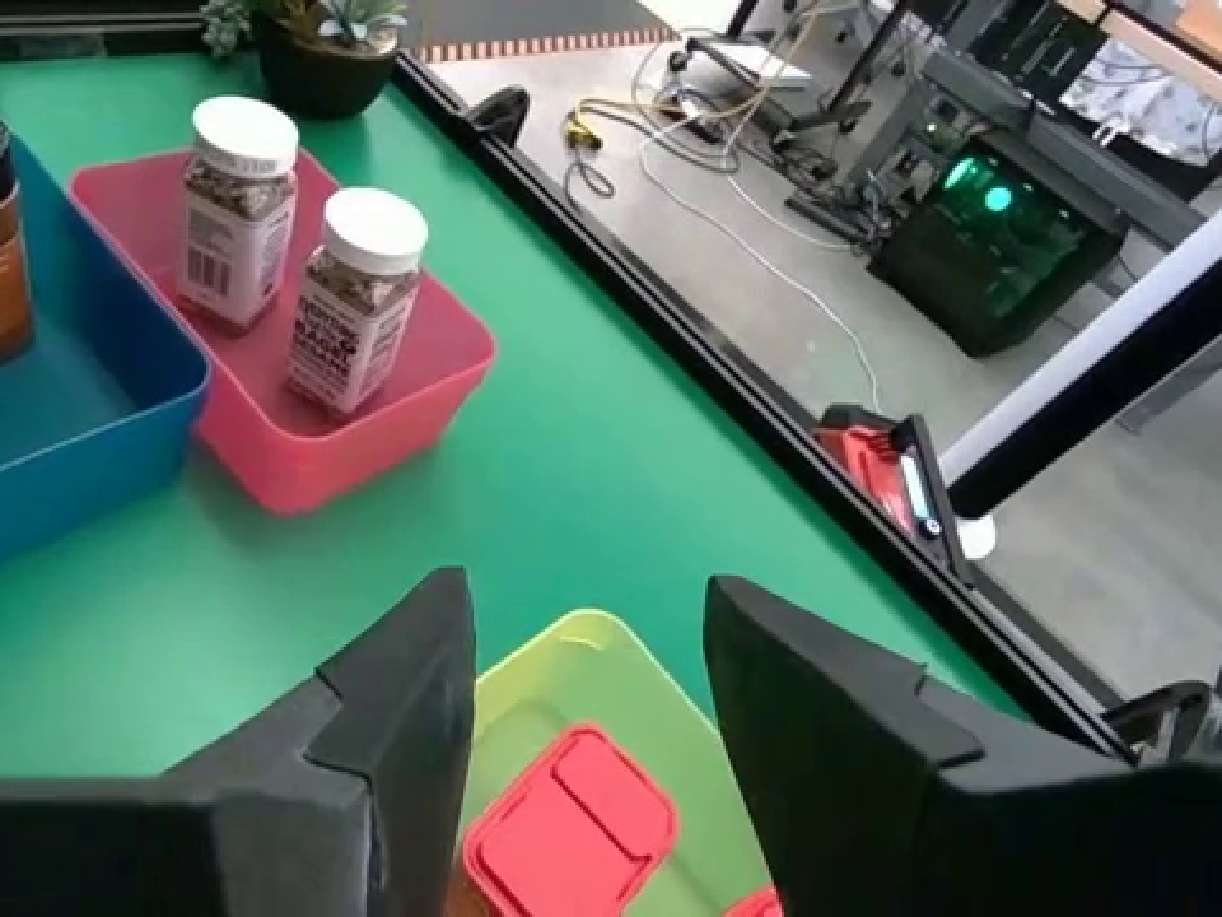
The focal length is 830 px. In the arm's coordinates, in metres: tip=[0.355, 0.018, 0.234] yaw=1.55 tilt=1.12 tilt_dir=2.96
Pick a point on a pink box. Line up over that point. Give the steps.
Pink box: pixel (566, 816)
Spot straight below the gripper: below the picture
Gap right in the picture ≈ 0.052 m
Gap up in the picture ≈ 0.028 m
Picture right, in the arm's axes = (cos(yaw), sin(yaw)) = (cos(1.55), sin(1.55)) = (0.021, 1.000)
Picture up, in the arm's axes = (-sin(yaw), cos(yaw)) = (-1.000, 0.021)
Move = gap right · picture right + gap up · picture up = 0.052 · (0.021, 1.000) + 0.028 · (-1.000, 0.021) = (-0.027, 0.053) m
Goal = tip + move = (0.355, 0.018) + (-0.027, 0.053) = (0.328, 0.071) m
Length of the move = √((-0.027)² + 0.053²) = 0.059 m
Lined up to begin with (within 0.02 m)? 0.059 ≥ 0.02, so no
